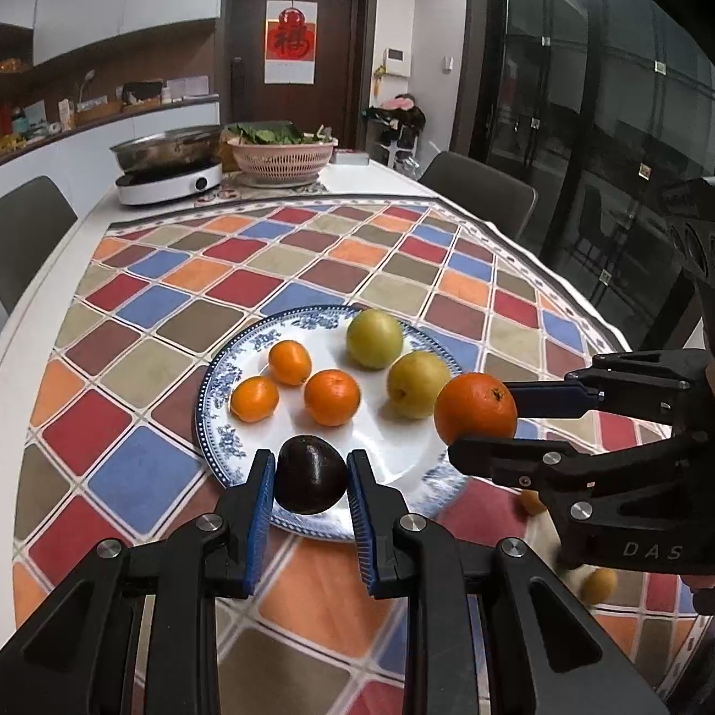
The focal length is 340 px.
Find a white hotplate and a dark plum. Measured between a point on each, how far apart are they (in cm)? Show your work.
White hotplate: at (169, 179), depth ~ 54.4 cm
Dark plum: at (312, 481), depth ~ 10.7 cm
Difference across the image ~ 50.2 cm
Depth difference = 54.4 - 10.7 = 43.7 cm
Straight-line distance = sqrt(difference across the image**2 + depth difference**2) = sqrt(50.2**2 + 43.7**2) = 66.6 cm
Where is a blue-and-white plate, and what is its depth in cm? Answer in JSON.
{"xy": [218, 445], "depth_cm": 21.7}
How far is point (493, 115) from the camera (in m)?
1.214
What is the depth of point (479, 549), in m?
0.070
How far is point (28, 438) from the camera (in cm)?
21.6
